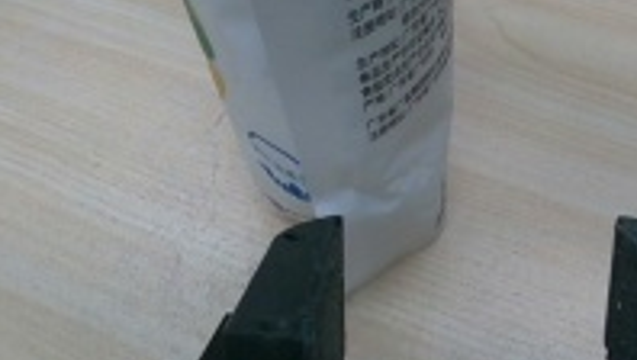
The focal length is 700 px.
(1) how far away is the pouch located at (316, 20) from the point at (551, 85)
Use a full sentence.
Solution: The straight-line distance between the point at (551, 85) and the pouch located at (316, 20) is 0.121m.
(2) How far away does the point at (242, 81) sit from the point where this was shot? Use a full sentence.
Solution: The range from the camera to the point at (242, 81) is 0.123m.
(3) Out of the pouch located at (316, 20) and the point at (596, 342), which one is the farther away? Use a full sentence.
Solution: Of the pouch located at (316, 20) and the point at (596, 342), the more distant from the viewpoint is the point at (596, 342).
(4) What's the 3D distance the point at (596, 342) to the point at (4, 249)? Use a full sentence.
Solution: A straight line from the point at (596, 342) to the point at (4, 249) would be 0.147m long.
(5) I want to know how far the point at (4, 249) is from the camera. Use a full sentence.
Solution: The distance from the camera to the point at (4, 249) is 0.185m.
